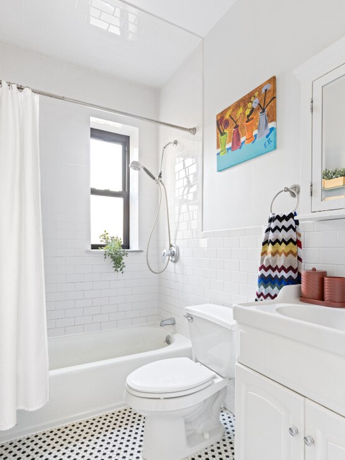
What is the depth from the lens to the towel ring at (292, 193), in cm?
145.8
